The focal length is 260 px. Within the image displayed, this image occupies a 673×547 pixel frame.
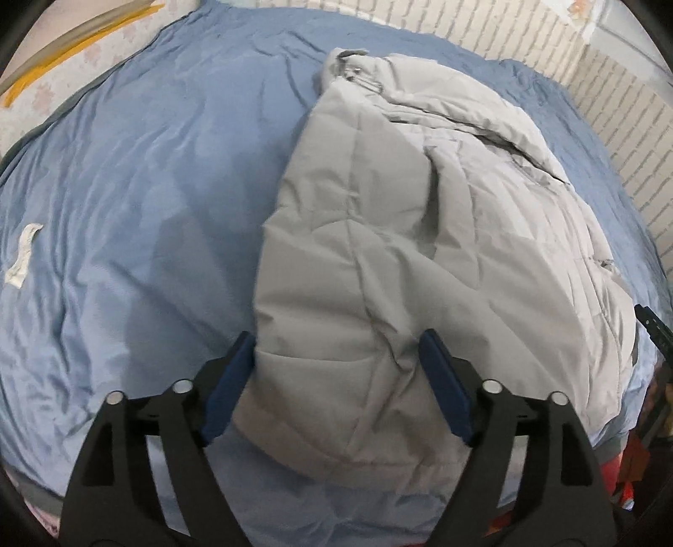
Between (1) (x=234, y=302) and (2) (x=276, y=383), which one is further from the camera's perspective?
(1) (x=234, y=302)

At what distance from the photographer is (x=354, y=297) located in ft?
0.36

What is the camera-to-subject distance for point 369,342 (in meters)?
0.11

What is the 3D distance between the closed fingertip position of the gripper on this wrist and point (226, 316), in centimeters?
9.9

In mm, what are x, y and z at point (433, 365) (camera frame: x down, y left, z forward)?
(35, -36, 89)

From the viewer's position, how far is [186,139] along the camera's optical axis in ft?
0.82

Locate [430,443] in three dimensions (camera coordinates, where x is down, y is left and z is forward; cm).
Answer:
(7.7, -4.2, 9.2)

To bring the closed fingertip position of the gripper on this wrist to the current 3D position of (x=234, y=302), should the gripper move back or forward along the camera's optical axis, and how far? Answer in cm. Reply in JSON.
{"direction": "forward", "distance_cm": 5.9}

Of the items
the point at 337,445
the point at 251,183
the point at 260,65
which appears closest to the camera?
the point at 337,445

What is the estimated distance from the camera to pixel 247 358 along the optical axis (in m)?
0.10

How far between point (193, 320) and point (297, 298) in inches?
4.60

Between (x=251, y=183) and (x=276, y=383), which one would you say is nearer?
(x=276, y=383)

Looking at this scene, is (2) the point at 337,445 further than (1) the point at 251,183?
No

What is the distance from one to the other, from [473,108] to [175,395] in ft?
1.29

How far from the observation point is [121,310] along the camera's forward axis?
0.526 ft

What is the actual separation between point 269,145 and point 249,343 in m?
0.24

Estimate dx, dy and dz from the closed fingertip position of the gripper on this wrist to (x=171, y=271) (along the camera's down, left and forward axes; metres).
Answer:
(-0.035, 0.139, 0.056)

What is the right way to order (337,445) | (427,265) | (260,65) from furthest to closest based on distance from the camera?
(260,65)
(427,265)
(337,445)

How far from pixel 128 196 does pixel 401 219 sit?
0.27 meters

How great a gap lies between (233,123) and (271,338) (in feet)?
1.00

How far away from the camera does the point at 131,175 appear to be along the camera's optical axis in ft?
0.69

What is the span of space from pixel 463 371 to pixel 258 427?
0.307 feet

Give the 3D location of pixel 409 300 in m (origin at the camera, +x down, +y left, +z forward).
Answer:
(0.013, -0.033, 0.113)

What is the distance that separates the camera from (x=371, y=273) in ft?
0.37

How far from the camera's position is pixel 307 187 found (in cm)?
13.3

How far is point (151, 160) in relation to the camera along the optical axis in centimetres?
22.3

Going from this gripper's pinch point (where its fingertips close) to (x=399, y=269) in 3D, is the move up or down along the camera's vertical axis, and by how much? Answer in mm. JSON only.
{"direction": "up", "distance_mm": 36}
